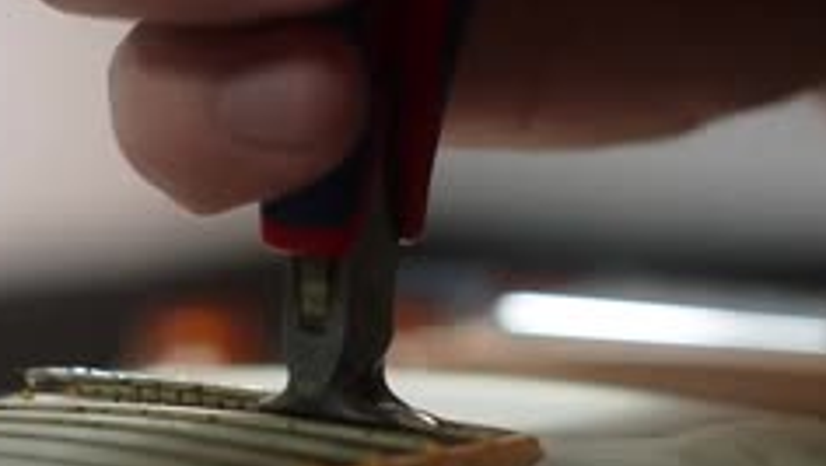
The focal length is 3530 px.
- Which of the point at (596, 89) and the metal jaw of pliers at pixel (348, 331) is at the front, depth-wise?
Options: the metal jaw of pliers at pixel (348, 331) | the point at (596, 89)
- the metal jaw of pliers at pixel (348, 331)
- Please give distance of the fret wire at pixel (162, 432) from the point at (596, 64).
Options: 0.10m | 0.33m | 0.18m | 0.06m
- 0.18m
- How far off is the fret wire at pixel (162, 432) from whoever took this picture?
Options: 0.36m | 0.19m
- 0.36m
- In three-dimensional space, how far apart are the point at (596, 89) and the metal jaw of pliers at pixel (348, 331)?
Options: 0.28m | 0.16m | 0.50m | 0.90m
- 0.16m
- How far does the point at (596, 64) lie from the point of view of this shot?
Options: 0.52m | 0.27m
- 0.52m
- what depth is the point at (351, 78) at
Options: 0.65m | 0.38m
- 0.38m
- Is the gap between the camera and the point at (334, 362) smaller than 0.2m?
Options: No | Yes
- No
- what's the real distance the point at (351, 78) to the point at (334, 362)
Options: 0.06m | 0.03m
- 0.03m
